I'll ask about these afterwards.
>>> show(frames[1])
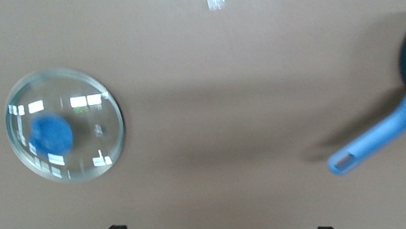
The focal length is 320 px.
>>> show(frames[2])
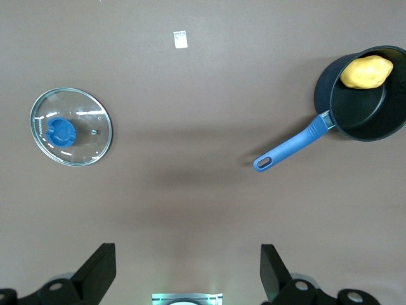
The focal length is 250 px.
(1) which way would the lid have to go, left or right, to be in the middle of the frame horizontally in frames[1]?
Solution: Right
